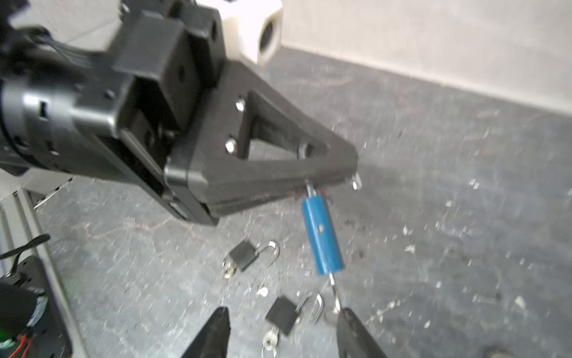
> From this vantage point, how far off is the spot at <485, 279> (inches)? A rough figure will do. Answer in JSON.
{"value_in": 10}
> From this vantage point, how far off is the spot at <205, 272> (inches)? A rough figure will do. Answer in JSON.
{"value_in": 12}
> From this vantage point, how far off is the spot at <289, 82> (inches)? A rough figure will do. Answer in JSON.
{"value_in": 23}
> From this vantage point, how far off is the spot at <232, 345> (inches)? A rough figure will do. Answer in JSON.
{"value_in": 10}
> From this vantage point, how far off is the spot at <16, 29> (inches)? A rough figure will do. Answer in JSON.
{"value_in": 4}
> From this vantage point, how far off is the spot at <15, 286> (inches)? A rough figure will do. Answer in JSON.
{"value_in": 12}
